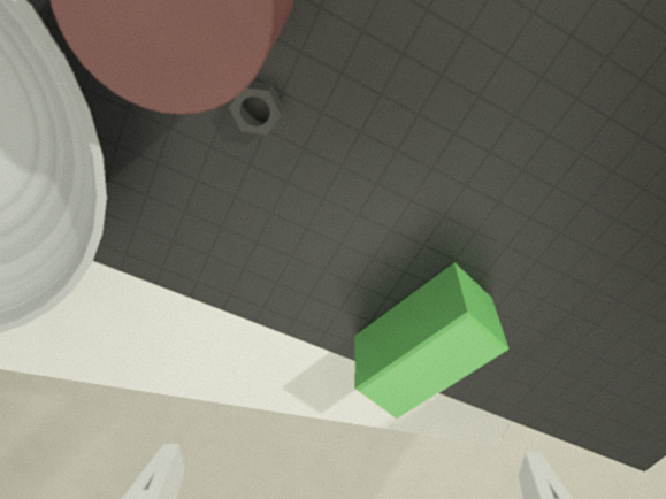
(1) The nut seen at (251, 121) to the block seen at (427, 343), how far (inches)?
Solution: 4.3 inches.
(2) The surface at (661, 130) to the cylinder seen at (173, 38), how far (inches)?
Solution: 7.0 inches.
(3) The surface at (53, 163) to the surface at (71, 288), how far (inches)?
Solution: 1.9 inches.
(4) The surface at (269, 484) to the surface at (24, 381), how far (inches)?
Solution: 25.8 inches.
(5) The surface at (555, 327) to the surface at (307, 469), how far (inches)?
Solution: 51.4 inches.
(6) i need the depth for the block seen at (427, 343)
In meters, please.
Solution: 0.217 meters.
